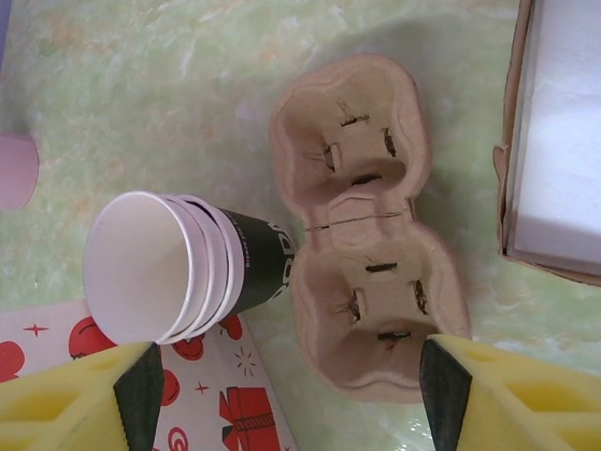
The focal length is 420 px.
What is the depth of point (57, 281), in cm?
50.6
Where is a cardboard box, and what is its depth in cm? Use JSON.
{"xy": [508, 161], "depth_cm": 23.3}
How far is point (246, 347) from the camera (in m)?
0.345
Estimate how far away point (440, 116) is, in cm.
29.8
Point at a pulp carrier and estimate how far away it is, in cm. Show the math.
Position in the image: (367, 203)
Edge pixels: (335, 62), (397, 403)
Span in pixels = √((397 − 335)² + (403 − 62)²) = 347 px
Actual span ≈ 21.4 cm
Distance = focal length × actual span / span in pixels = 420 × 21.4 / 347 = 25.9 cm
